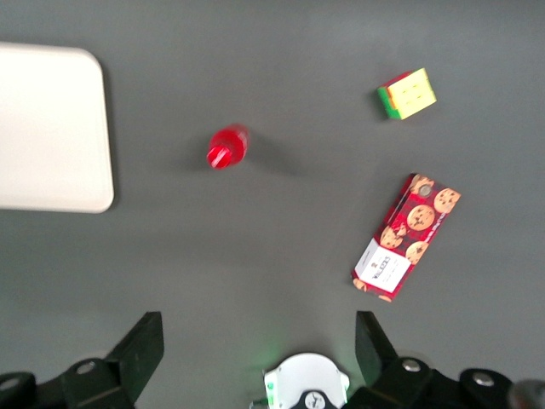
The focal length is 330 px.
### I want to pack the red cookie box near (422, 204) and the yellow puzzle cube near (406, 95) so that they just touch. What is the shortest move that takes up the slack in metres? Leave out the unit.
0.107

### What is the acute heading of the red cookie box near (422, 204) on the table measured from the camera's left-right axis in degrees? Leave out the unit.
65

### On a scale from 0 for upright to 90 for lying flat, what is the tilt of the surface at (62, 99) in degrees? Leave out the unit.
89

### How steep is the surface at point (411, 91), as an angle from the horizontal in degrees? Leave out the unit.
2

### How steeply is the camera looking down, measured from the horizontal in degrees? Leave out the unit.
72

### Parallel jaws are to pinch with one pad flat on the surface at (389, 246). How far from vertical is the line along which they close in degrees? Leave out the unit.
2

